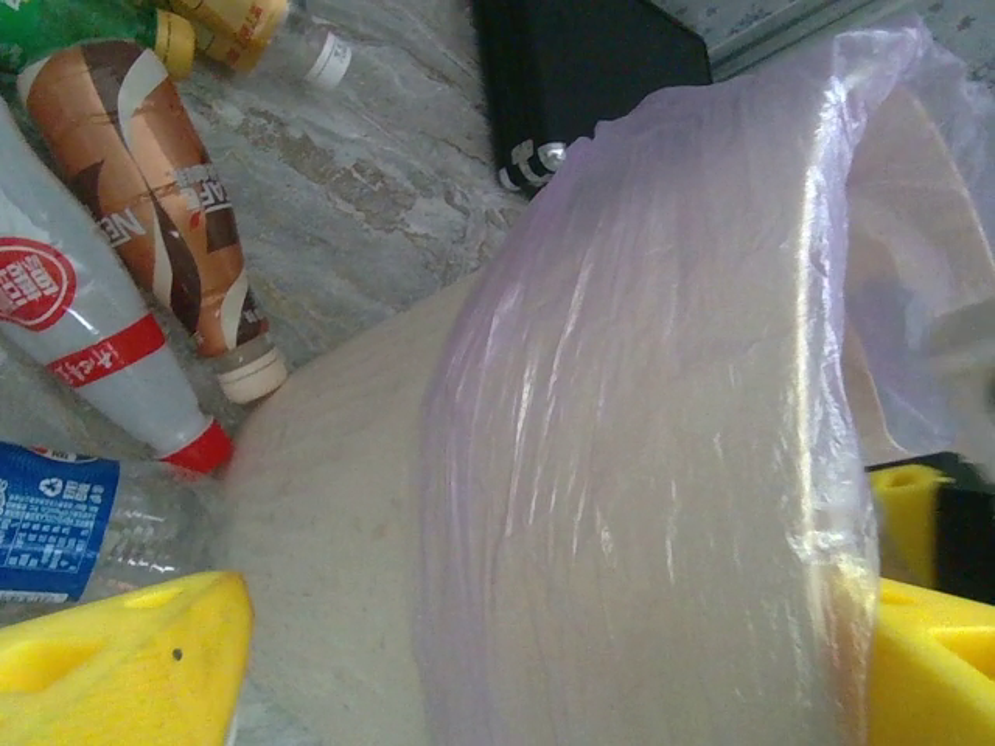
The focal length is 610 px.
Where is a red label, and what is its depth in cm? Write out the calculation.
Pixel: (36, 272)
Edge pixels: (38, 243), (38, 330)
Apparent size = 330 - 243 = 87 px
Physical size ~ 3.3 cm
Depth = focal length * physical size / apparent size = 610 * 3.3 / 87 = 23.1 cm
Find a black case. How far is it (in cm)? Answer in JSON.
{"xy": [568, 66], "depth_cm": 46.9}
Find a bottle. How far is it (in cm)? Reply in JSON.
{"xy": [73, 311], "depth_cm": 23.7}
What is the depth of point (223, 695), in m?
0.086
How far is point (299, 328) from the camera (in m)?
0.353
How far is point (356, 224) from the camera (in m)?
0.392
